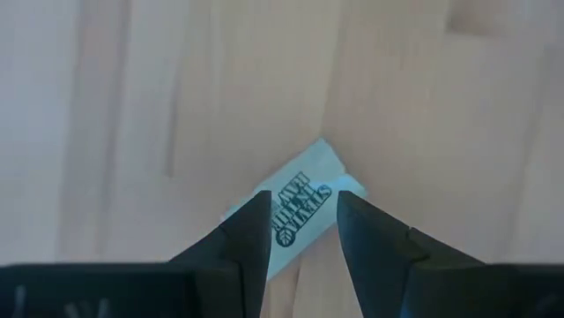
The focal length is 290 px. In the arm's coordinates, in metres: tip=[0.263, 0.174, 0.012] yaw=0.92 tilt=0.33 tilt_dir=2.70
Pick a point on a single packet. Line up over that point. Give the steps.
Single packet: pixel (300, 210)
Going straight down, the gripper lands at: (309, 199)
Error right in the picture ≈ -0.004 m
Error up in the picture ≈ -0.005 m
Picture right, in the arm's axes = (cos(yaw), sin(yaw)) = (cos(0.92), sin(0.92)) = (0.606, 0.796)
Picture up, in the arm's axes = (-sin(yaw), cos(yaw)) = (-0.796, 0.606)
Move = error right * picture right + error up * picture up = -0.004 * (0.606, 0.796) + (-0.005) * (-0.796, 0.606) = (0.002, -0.006) m
New position = tip + move = (0.263, 0.174) + (0.002, -0.006) = (0.265, 0.168) m
Distance to move = sqrt(0.002^2 + (-0.006)^2) = 0.006 m
Lined up before moving (within 0.02 m)? 0.006 < 0.02, so yes
